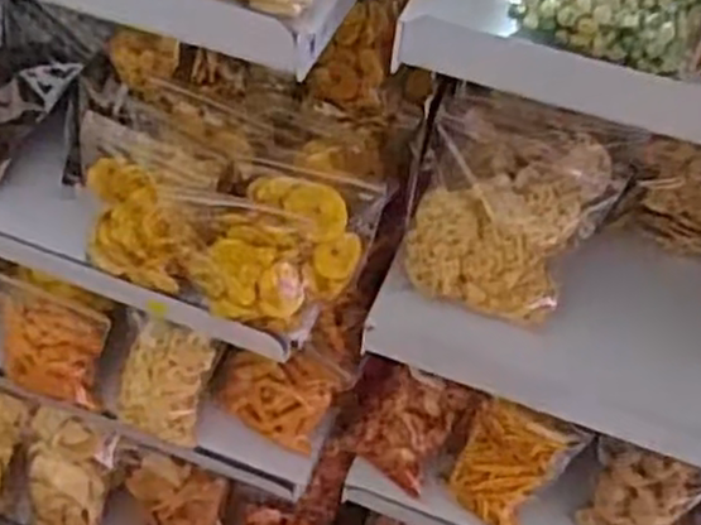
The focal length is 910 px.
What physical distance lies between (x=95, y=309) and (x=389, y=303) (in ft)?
1.206

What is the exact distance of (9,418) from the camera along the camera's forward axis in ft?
4.487

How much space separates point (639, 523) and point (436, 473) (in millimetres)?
208

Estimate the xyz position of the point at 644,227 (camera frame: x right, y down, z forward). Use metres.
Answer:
(0.255, -0.030, 0.797)

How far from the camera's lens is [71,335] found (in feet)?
3.168

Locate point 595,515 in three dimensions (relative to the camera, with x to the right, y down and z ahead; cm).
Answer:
(25.1, 25.9, 93.9)

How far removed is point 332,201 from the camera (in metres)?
0.705

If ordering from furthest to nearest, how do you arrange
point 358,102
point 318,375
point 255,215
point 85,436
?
point 85,436, point 318,375, point 358,102, point 255,215

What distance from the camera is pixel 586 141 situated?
714 millimetres

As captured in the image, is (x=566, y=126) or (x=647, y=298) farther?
(x=647, y=298)

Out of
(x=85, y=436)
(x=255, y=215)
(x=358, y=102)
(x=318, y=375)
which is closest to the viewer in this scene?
(x=255, y=215)

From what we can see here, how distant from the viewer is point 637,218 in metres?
0.796

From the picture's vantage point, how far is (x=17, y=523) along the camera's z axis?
54.82 inches

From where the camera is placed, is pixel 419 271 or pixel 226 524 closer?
pixel 419 271

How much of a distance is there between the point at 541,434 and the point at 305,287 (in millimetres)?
317

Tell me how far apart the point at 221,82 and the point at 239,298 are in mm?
184

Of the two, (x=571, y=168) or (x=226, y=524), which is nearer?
(x=571, y=168)

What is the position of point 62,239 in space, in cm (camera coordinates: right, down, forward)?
(-26.1, -2.1, 81.7)

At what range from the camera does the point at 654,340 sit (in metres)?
0.806

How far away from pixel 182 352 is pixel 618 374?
17.22 inches

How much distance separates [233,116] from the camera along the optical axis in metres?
0.753

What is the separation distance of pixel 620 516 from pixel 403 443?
0.751 ft

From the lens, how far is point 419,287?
75.1cm
